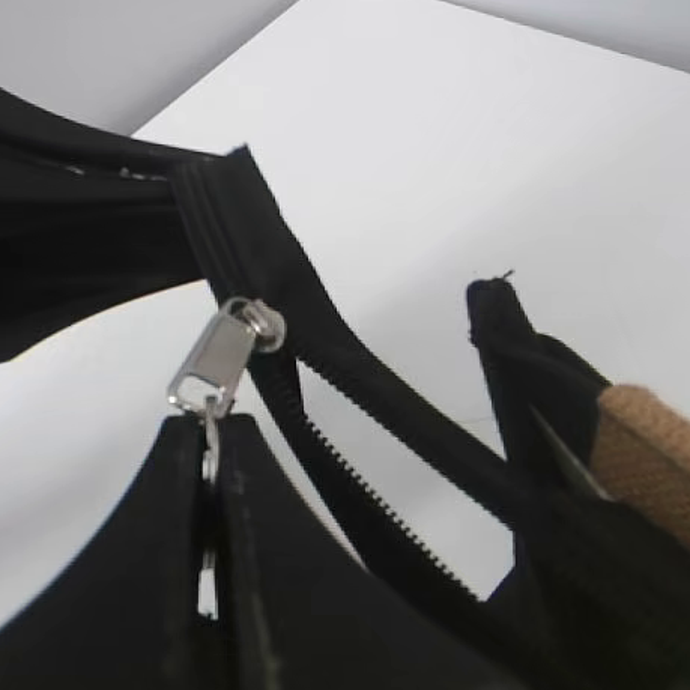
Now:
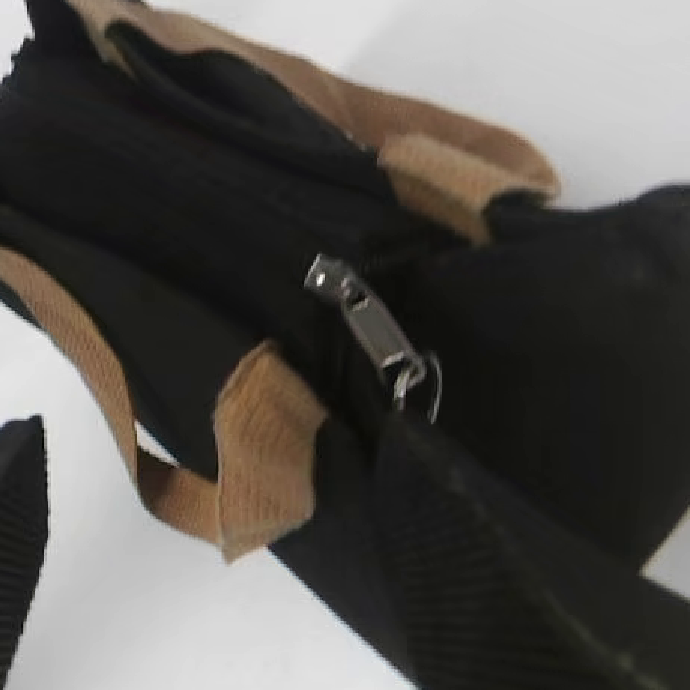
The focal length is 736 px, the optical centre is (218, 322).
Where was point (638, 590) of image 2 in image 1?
on the gripper
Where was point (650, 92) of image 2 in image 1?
out of view
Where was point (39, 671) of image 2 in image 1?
out of view
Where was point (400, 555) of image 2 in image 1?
on the gripper
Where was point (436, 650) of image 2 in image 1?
on the gripper
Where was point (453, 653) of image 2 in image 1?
on the gripper
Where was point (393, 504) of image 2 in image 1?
on the gripper
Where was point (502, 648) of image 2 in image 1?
on the gripper
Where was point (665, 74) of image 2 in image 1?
out of view
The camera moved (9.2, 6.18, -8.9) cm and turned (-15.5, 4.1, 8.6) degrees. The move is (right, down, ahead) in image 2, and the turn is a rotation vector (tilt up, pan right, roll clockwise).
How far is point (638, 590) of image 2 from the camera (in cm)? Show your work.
Match in image 1: it moves with the camera, so can't triangulate
Estimated depth ≈ 7.3 cm
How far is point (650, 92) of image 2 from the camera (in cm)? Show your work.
Match in image 1: out of view, so can't triangulate
Estimated depth ≈ 31.2 cm
